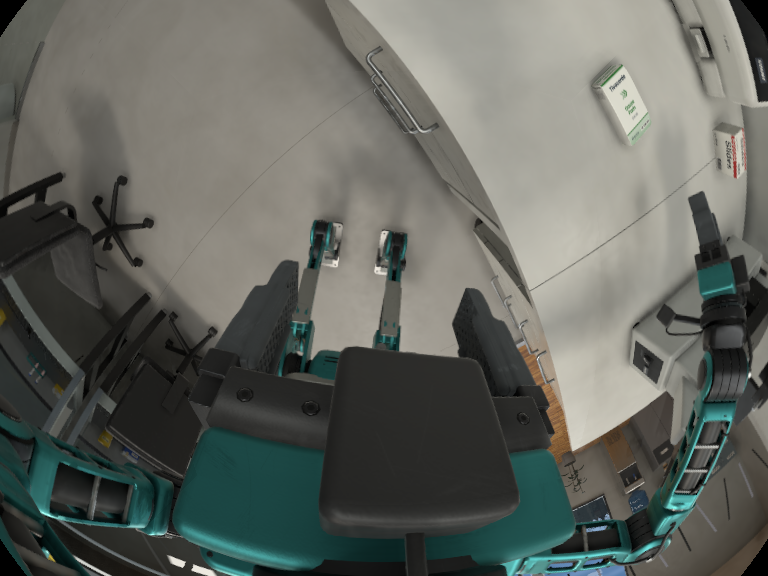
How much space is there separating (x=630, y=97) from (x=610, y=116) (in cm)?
4.9

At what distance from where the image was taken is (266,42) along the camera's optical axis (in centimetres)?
70.9

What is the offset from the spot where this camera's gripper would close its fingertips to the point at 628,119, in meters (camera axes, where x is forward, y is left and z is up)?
(0.066, -0.342, 0.238)

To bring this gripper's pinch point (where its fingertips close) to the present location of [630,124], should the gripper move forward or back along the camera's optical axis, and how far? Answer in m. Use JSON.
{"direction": "forward", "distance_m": 0.069}

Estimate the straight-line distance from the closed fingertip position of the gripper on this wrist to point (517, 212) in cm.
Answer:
27.5

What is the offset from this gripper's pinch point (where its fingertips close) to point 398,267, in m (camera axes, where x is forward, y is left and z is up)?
(0.540, -0.039, 0.056)

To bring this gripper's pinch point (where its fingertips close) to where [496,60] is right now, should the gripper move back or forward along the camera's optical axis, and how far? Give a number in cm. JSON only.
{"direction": "forward", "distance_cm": 7.2}

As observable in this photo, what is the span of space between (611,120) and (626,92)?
5.3 centimetres

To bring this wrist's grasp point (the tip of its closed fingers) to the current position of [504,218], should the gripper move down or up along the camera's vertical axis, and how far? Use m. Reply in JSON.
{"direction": "up", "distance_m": 0.097}

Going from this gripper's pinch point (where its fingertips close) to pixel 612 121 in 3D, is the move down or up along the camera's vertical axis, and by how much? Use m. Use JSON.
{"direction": "up", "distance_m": 0.240}

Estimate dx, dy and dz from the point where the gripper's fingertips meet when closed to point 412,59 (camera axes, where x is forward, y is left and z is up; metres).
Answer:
(0.079, -0.034, 0.262)

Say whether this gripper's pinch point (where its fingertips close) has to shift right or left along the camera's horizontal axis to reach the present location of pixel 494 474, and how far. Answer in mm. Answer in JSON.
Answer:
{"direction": "right", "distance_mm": 19}

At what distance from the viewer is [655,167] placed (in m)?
0.273

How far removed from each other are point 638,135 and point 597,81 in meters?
0.101

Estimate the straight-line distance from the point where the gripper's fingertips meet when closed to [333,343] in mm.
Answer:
1399

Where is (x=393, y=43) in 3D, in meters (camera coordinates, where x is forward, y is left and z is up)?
(0.226, -0.011, 0.276)

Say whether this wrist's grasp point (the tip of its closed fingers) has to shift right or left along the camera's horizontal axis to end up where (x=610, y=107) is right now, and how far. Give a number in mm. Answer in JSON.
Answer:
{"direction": "right", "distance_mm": 307}

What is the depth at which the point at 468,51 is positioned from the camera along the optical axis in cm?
22.7

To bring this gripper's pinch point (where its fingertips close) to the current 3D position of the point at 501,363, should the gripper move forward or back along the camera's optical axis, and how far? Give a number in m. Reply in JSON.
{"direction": "back", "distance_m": 0.054}

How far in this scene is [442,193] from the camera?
107.0 cm
